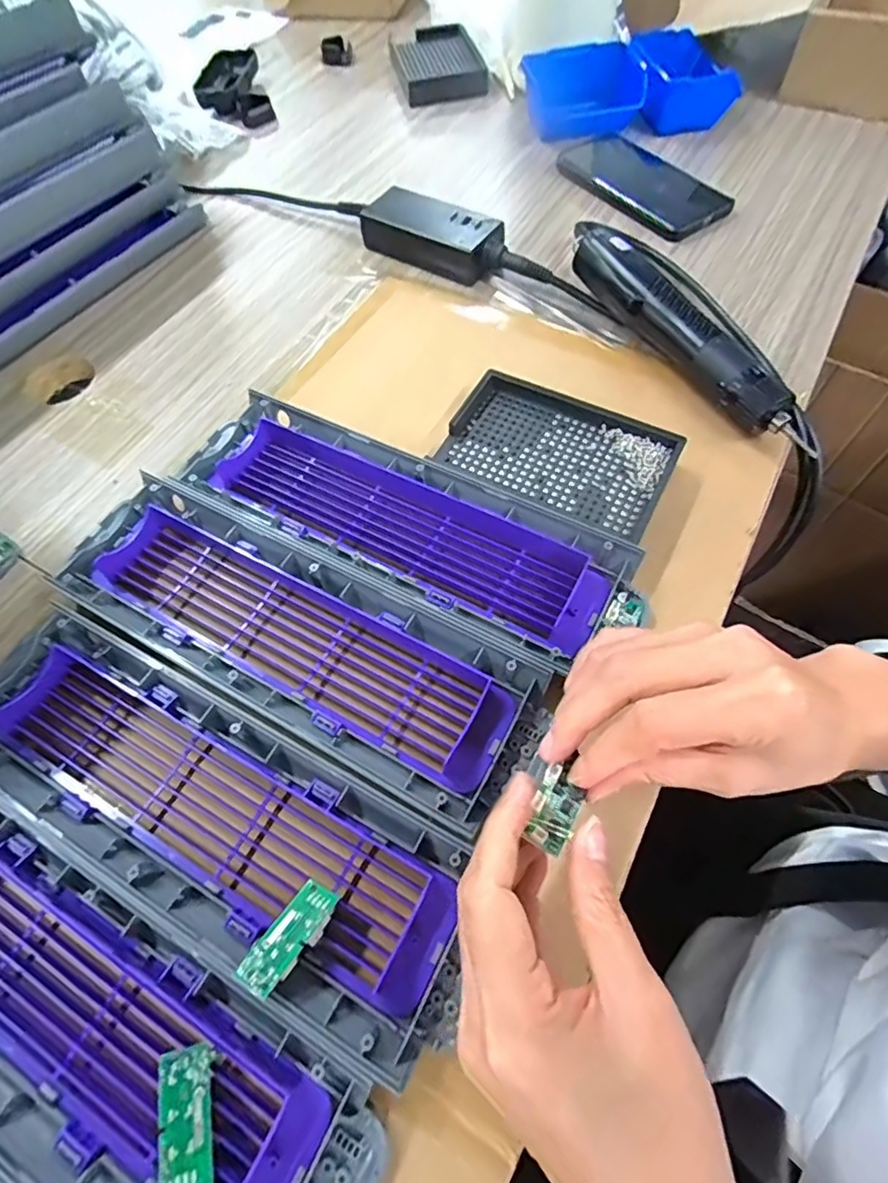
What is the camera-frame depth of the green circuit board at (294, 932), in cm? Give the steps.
Opposite edges: (330, 890), (247, 988)
Physical size across the line of sight: about 5.2 cm
Size in the image = sqrt((330 - 247)^2 + (988 - 890)^2) = 128 px
Focal length: about 560 px
Depth = focal length * physical size / size in the image = 560 * 5.2 / 128 = 22.8 cm
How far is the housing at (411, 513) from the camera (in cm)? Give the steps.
Opposite edges: (213, 437), (638, 623)
Physical size across the line of sight: about 27.4 cm
Size in the image = sqrt((638 - 213)^2 + (623 - 437)^2) = 464 px
Depth = focal length * physical size / size in the image = 560 * 27.4 / 464 = 33.1 cm
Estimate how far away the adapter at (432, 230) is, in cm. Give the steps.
Opposite edges: (361, 210), (498, 260)
Physical size across the line of sight: about 12.4 cm
Size in the image = sqrt((498 - 361)^2 + (260 - 210)^2) = 146 px
Depth = focal length * physical size / size in the image = 560 * 12.4 / 146 = 47.6 cm
